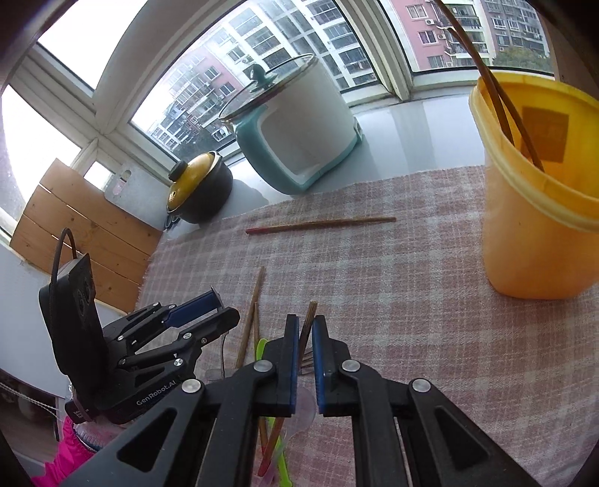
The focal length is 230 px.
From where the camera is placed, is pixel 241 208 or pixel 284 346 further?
pixel 241 208

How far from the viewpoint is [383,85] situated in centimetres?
32.8

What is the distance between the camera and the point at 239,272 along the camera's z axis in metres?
0.323

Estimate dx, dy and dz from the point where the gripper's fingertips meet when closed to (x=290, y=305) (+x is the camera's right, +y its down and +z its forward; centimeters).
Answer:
(-1.3, 1.3, 12.2)

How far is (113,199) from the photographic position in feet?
1.543

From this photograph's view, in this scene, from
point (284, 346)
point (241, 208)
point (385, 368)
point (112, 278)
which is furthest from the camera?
point (112, 278)

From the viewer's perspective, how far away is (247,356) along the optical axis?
9.89 inches

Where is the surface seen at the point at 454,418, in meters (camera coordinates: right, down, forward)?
(0.045, 0.046, 0.044)

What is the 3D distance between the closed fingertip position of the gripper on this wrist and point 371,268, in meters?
0.116

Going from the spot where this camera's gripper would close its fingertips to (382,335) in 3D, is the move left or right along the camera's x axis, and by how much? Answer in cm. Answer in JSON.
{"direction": "right", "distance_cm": 7.0}

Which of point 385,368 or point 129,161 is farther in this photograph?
point 129,161

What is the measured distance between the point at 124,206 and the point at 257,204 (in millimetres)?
447

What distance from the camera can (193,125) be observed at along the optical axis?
0.499 metres

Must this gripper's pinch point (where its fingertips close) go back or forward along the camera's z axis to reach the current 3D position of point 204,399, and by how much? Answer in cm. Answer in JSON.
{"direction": "back", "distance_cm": 6.9}

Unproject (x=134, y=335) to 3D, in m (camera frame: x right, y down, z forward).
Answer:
(-0.152, 0.068, 0.161)

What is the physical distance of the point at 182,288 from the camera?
393mm

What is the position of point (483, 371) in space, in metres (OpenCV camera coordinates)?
(0.144, 0.088, 0.123)

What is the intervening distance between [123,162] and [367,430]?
80.0cm

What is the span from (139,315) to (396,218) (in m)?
0.283

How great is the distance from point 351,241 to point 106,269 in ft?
2.026

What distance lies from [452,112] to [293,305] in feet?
1.216

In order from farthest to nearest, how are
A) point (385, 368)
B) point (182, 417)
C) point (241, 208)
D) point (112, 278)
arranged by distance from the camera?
point (112, 278) > point (241, 208) > point (385, 368) > point (182, 417)

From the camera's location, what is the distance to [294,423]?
0.186 m

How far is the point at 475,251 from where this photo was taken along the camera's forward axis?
16.7 centimetres

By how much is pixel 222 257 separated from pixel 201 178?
162 mm

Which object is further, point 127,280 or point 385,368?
point 127,280

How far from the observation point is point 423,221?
0.208 metres
